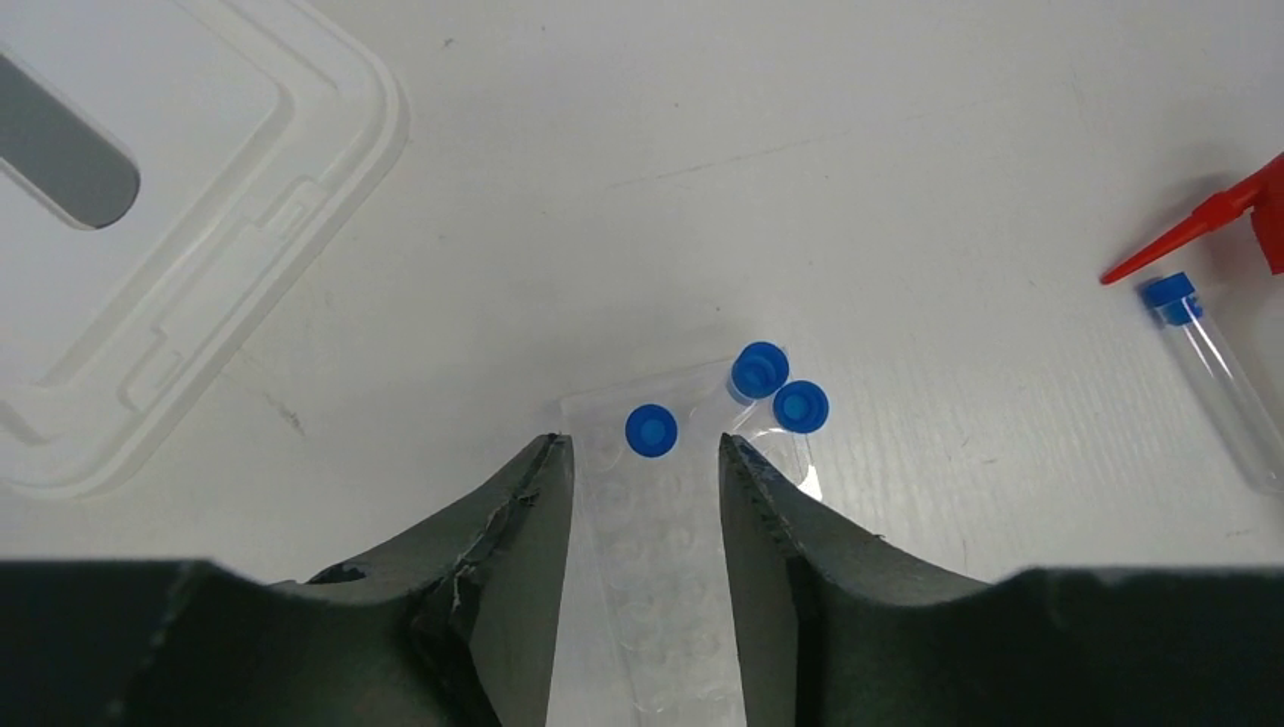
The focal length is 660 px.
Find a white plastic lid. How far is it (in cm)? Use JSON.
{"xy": [229, 90], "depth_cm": 26.0}
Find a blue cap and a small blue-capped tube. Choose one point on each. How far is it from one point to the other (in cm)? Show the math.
Blue cap: at (653, 424), depth ≈ 15.9 cm
Small blue-capped tube: at (1206, 356), depth ≈ 23.5 cm
Offset across the image ≈ 20.1 cm
Depth offset = 23.5 - 15.9 = 7.6 cm
Distance = sqrt(offset across the image^2 + depth offset^2) = sqrt(20.1^2 + 7.6^2) = 21.5 cm
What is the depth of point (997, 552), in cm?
23.1
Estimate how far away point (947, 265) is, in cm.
24.6
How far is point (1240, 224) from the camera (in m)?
0.239
